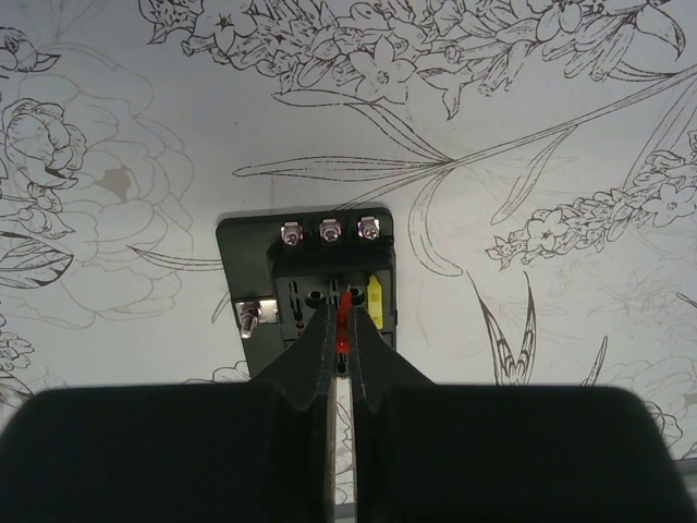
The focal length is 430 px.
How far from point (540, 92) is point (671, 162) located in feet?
0.210

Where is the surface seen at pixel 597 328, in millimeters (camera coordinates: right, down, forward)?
(121, 32, 206)

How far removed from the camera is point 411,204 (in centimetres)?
17.0

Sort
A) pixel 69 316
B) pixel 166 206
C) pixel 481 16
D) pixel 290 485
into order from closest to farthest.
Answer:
pixel 290 485 → pixel 481 16 → pixel 166 206 → pixel 69 316

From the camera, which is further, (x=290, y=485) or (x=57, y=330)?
(x=57, y=330)

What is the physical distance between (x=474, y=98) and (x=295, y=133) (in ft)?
0.213

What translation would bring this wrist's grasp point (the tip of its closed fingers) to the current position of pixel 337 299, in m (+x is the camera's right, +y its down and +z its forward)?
(0.002, -0.004, 0.016)

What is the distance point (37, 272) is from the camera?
0.586ft

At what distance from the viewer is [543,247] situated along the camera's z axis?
18.2 cm

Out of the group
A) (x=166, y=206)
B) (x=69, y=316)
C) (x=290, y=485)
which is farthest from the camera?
(x=69, y=316)

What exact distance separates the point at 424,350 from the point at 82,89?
0.176 m

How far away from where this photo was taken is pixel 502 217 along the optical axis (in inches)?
6.86

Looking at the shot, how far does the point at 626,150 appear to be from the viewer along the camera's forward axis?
163mm

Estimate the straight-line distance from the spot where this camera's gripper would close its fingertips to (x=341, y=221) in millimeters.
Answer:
39

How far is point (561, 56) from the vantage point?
0.475 feet

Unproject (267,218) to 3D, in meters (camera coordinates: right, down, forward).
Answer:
(-0.032, -0.018, 0.168)

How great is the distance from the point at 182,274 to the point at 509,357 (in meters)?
0.161

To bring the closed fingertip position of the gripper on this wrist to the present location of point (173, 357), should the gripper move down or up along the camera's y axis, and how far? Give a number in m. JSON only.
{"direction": "down", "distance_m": 0.028}

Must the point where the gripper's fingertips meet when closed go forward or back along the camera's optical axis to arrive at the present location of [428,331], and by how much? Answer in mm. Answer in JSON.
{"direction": "forward", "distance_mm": 53}

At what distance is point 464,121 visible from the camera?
15.5 centimetres

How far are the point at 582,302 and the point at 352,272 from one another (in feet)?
0.377

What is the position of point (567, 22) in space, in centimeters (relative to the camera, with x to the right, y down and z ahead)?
(7.3, -8.0, 14.0)

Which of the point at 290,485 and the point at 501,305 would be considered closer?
the point at 290,485

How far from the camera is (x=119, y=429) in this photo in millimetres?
33

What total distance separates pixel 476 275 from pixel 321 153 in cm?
8.6

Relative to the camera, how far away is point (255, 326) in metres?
0.188
